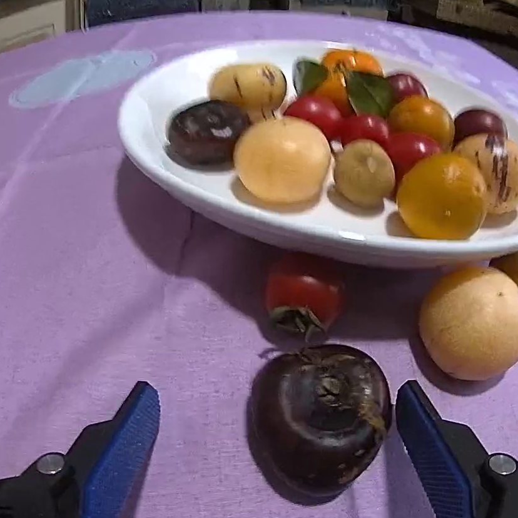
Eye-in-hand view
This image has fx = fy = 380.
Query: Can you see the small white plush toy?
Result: no
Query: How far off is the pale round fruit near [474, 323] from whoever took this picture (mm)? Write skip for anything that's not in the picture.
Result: 119 mm
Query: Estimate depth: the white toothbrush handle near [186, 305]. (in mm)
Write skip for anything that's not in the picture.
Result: skip
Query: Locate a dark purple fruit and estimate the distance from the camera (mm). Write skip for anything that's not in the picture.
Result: [321, 416], 98 mm
